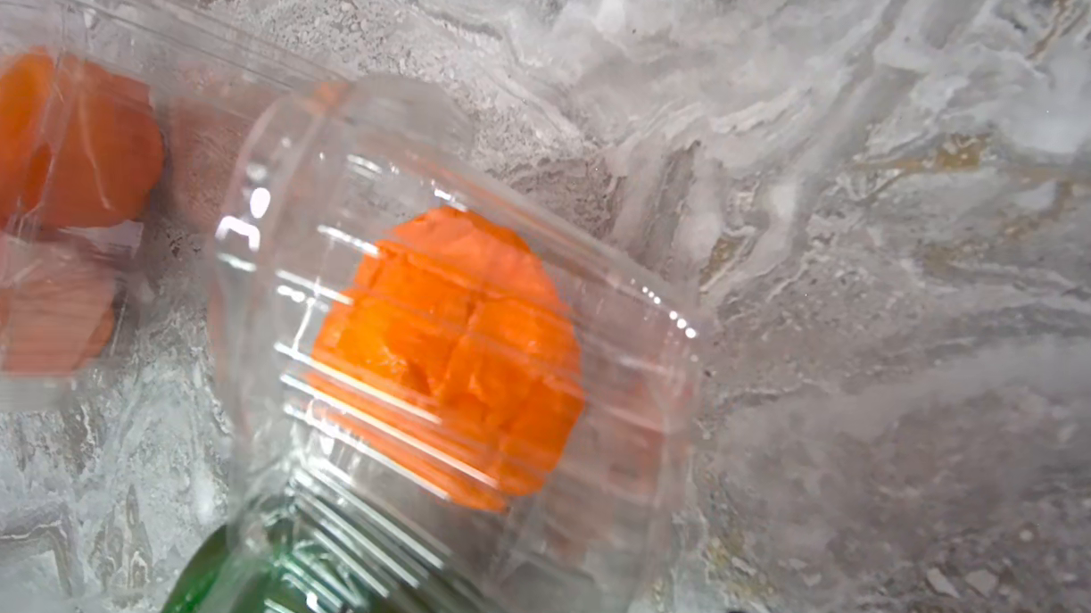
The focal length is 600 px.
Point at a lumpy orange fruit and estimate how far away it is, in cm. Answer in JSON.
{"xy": [49, 144], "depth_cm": 24.2}
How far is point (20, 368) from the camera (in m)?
0.278
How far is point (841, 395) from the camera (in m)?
0.140
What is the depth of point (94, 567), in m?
0.294
